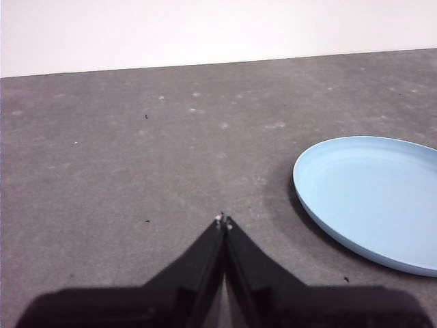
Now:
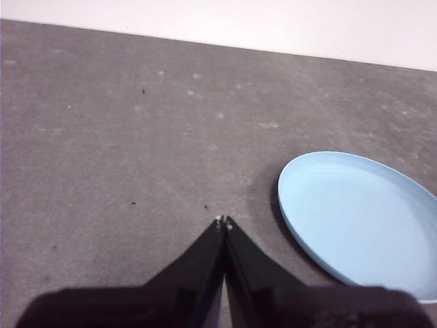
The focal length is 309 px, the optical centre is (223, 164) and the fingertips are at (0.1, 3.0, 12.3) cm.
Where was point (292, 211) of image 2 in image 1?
[312, 201]
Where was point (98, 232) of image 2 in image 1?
[114, 254]
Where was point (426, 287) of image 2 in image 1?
out of view
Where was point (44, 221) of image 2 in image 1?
[59, 252]
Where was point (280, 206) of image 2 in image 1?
[300, 199]
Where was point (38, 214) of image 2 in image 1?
[53, 246]
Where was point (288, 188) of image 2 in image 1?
[305, 181]
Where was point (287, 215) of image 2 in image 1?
[309, 207]
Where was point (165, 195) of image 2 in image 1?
[179, 208]
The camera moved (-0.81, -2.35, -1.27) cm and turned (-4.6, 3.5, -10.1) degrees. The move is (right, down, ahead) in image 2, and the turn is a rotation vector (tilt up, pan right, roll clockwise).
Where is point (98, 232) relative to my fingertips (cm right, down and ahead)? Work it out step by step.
Same point in image 1: (114, 254)
Lens distortion: small
With the camera's turn undone = (114, 254) rotated by (4.6, -3.5, 10.1) degrees = (82, 208)
Parallax in y = 208 − 232 = -24 px
Pixels from centre = 208 − 164 = 44 px
Depth = (focal length × move down − pixels from centre × move ahead) / parallax = (309 × (-2.35) − 44 × (-1.27)) / (-24) = (-726.15 − (-55.88)) / (-24) = -670.27 / (-24) = 27.9 cm
Right of the camera = (x − centre x) × depth / focal length = (98 − 223) × 27.9 / 309 = -11.3 cm
Down from the camera = (y − centre y) × depth / focal length = (232 − 164) × 27.9 / 309 = 6.1 cm
Offset = (right, down, depth) − fingertips = (-11.3, 6.1, 27.9) − (0.1, 3.0, 12.3) = (-11.4, 3.1, 15.6) cm
Between the fingers? no
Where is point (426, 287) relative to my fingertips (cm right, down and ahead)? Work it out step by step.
Same point in image 1: out of view, so can't triangulate
Depth ≈ 28.2 cm
Right of the camera = (x − centre x) × depth / focal length = (426 − 223) × 28.2 / 309 = 18.5 cm
Down from the camera = (y − centre y) × depth / focal length = (287 − 164) × 28.2 / 309 = 11.2 cm
Offset = (right, down, depth) − fingertips = (18.5, 11.2, 28.2) − (0.1, 3.0, 12.3) = (18.4, 8.2, 15.9) cm
Between the fingers? no
